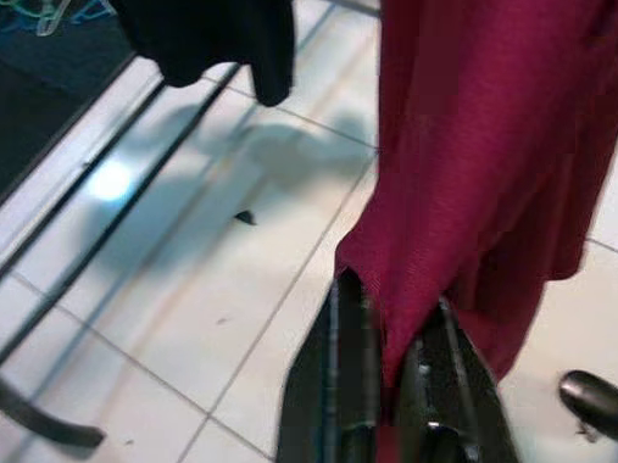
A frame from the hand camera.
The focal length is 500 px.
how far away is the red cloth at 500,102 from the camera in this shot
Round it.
7 cm
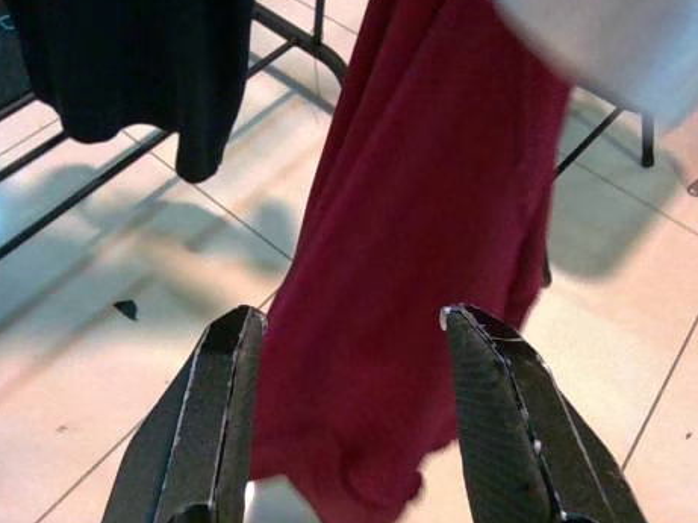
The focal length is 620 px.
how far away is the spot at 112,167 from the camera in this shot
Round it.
102 cm
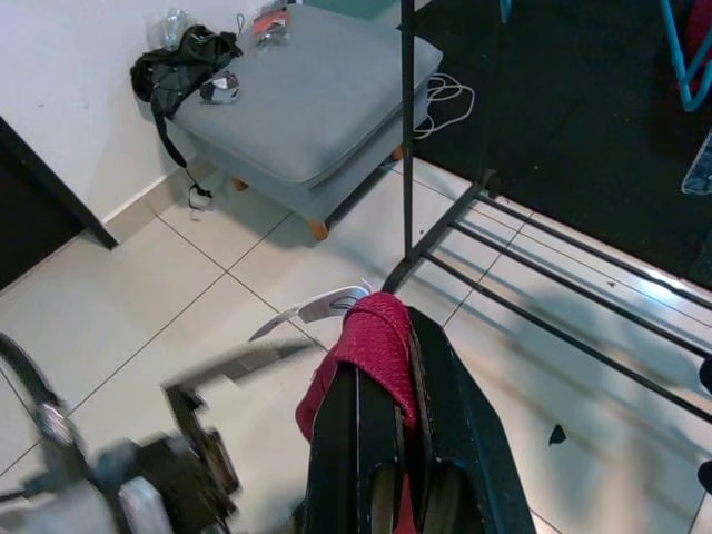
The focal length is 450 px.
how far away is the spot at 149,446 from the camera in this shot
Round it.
25 cm
